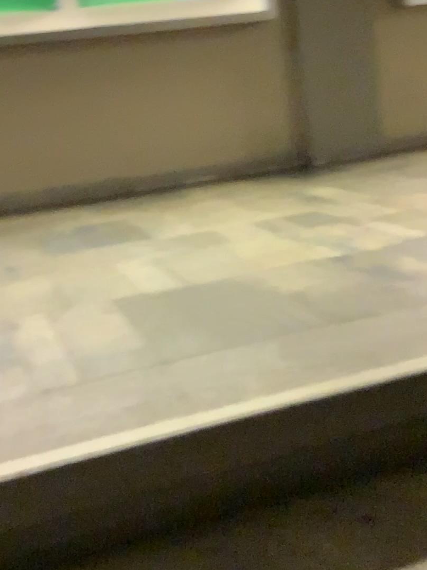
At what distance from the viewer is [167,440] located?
1222 mm

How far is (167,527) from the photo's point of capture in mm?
1280

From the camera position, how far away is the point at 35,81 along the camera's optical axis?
4.11m

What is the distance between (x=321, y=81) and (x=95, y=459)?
3.58 metres

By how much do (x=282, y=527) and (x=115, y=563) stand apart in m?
0.24

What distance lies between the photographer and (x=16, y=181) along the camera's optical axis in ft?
13.7

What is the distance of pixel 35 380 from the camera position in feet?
5.08

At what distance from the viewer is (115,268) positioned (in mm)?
2431

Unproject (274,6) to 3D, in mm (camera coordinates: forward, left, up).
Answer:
(4308, -308, 1411)

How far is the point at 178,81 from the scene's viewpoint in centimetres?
431

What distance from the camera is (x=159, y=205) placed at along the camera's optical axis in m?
3.67

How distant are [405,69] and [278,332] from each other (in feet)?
10.9

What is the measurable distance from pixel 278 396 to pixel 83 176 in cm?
310

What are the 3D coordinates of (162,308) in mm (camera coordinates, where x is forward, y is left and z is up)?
(1929, 113, -53)

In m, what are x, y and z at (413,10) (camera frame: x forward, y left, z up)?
(4.48, -1.06, 1.46)

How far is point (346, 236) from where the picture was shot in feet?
8.12
